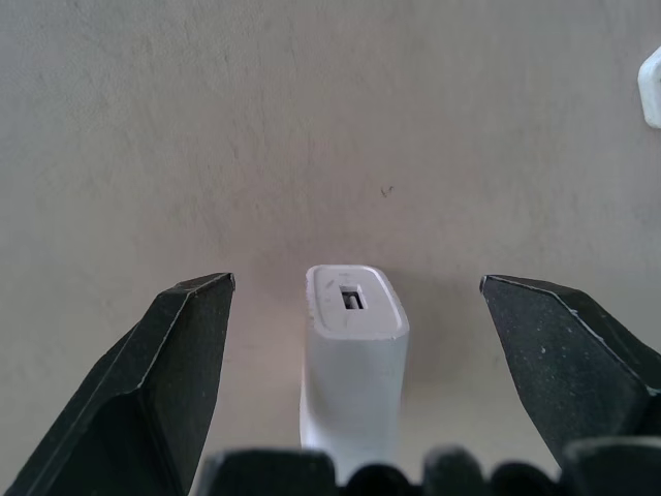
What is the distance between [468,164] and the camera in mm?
125

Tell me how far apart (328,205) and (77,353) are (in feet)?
0.304

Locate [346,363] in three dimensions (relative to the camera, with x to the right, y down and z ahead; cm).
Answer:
(0.5, 2.5, 8.8)

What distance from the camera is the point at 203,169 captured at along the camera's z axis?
0.374 feet

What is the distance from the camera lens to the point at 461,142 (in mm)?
122

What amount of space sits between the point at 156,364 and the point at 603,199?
0.146 meters

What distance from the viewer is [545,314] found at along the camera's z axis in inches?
3.12

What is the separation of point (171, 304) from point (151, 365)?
1.4cm

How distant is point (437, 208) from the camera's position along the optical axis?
129 mm

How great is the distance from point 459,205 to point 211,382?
9.0cm

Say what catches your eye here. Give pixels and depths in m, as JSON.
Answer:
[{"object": "white charger", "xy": [354, 351], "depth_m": 0.087}]

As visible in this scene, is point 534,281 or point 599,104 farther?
point 599,104

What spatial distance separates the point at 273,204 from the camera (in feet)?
0.395

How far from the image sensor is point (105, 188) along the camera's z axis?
112 millimetres

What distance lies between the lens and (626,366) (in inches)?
2.42

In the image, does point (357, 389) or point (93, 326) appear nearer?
point (357, 389)

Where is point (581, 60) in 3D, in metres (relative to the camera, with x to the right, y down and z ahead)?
(0.076, -0.055, 0.119)
